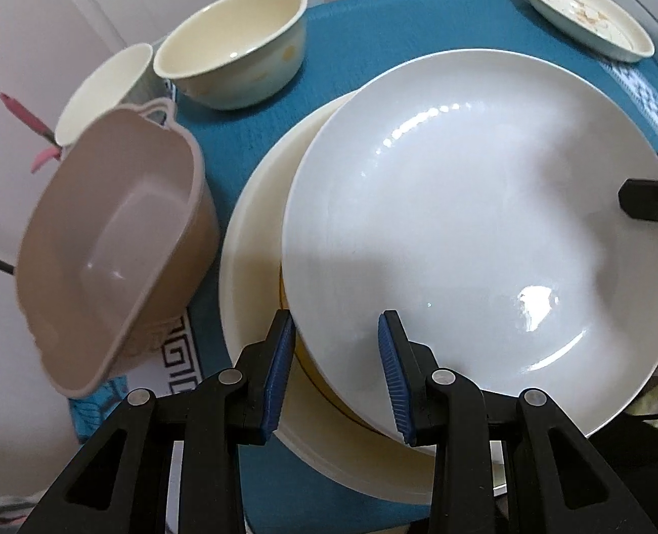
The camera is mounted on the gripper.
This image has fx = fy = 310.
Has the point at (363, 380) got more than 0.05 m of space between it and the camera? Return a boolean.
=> True
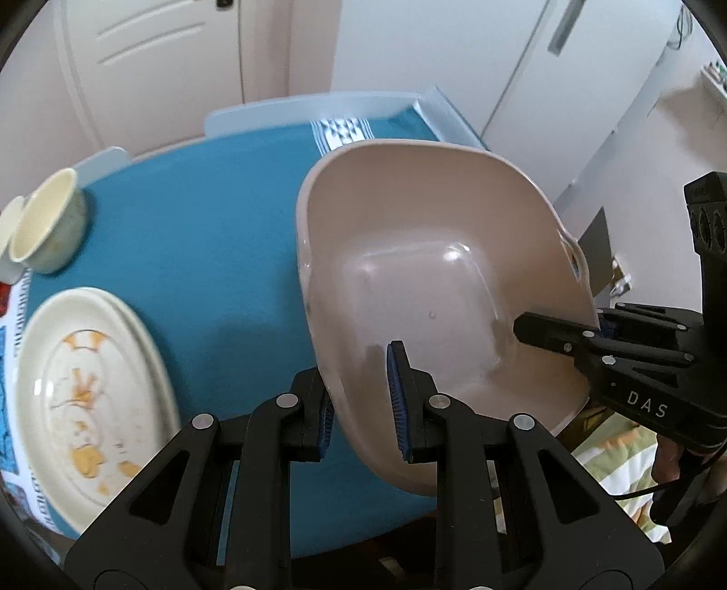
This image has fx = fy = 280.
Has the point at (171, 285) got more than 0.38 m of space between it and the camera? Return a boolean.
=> False
